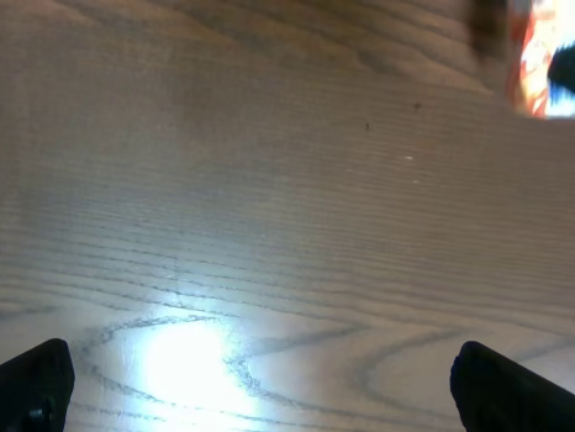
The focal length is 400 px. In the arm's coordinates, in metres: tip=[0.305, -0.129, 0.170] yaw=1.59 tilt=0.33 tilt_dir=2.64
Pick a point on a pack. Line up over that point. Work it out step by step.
Pack: at (546, 59)
Spot straight below the gripper: (212, 228)
Offset right in the image ≈ 0.169 m
Offset up in the image ≈ 0.101 m
Image right, in the arm's axes = (cos(yaw), sin(yaw)) = (cos(1.59), sin(1.59)) = (-0.019, 1.000)
Image up, in the arm's axes = (-sin(yaw), cos(yaw)) = (-1.000, -0.019)
Move = offset right × image right + offset up × image up = 0.169 × (-0.019, 1.000) + 0.101 × (-1.000, -0.019) = (-0.104, 0.167) m
Goal = tip + move = (0.305, -0.129) + (-0.104, 0.167) = (0.201, 0.038) m
Length of the move = √((-0.104)² + 0.167²) = 0.197 m
Lined up to begin with (within 0.02 m)? 0.197 ≥ 0.02, so no
